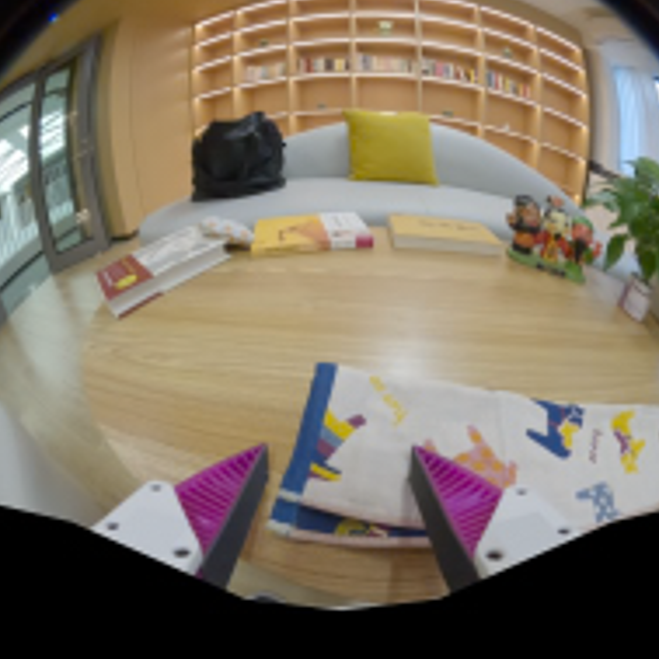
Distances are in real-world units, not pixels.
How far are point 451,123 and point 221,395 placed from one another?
2.936 meters

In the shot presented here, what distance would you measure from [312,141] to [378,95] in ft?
5.120

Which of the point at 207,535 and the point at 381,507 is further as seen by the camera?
the point at 381,507

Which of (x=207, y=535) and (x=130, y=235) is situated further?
(x=130, y=235)

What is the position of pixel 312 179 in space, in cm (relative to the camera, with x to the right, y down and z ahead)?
(-8.3, -67.3, 125.4)

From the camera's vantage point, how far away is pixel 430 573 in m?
0.132

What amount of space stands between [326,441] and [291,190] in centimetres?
109.2

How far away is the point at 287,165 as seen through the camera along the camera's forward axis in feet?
4.262

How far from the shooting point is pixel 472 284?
40.2 cm

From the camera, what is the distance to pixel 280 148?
1.024 m

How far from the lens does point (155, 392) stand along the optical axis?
0.838 ft

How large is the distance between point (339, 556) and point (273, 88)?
3.221 m

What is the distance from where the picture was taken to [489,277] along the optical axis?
42.1 centimetres

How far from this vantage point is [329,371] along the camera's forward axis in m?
0.231

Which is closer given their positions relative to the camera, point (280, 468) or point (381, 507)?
point (381, 507)

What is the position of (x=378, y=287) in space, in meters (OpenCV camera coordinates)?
(0.063, -0.055, 0.391)

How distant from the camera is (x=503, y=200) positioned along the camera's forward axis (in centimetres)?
113.7

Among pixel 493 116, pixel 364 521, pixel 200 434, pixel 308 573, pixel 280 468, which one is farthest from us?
pixel 493 116

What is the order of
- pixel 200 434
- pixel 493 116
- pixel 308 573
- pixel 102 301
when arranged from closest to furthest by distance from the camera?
pixel 308 573 → pixel 200 434 → pixel 102 301 → pixel 493 116

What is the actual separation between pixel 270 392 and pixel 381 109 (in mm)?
2849

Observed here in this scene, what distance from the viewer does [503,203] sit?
108.2cm

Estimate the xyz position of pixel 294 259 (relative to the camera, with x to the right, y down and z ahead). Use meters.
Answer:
(-0.054, -0.108, 0.463)

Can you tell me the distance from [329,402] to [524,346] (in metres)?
0.233
